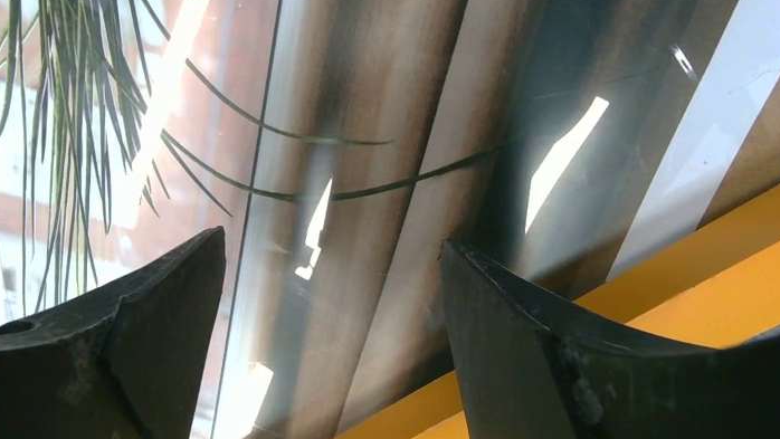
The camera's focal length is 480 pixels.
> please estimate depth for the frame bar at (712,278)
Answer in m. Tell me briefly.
Relative to the camera, the frame bar at (712,278) sits at a depth of 0.122 m.
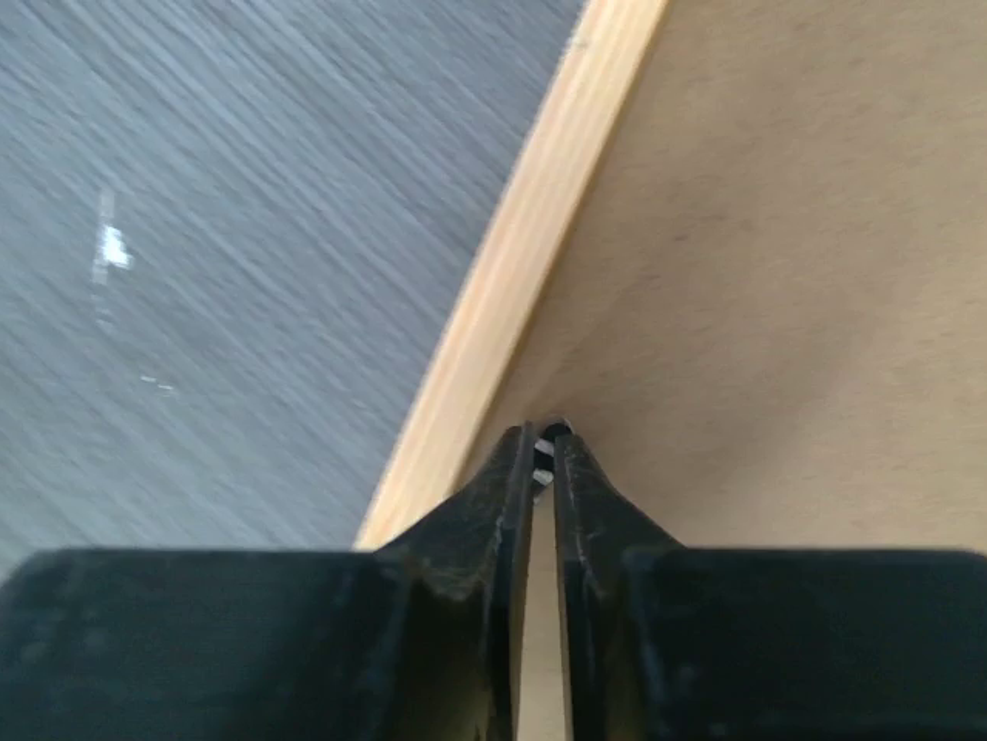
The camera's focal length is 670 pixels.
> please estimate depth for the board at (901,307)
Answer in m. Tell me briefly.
Relative to the camera, the board at (901,307) sits at a depth of 0.143 m.
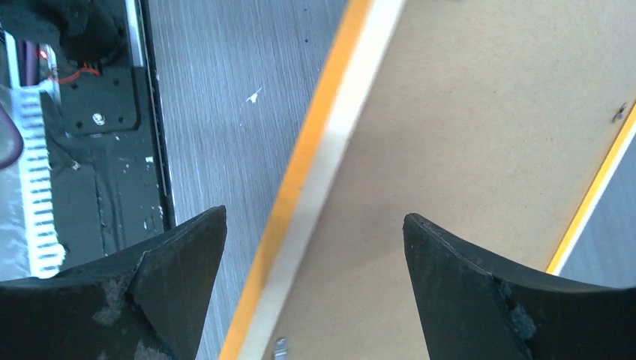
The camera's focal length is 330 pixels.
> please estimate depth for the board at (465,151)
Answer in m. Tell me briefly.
Relative to the camera, the board at (465,151) sits at a depth of 0.194 m.
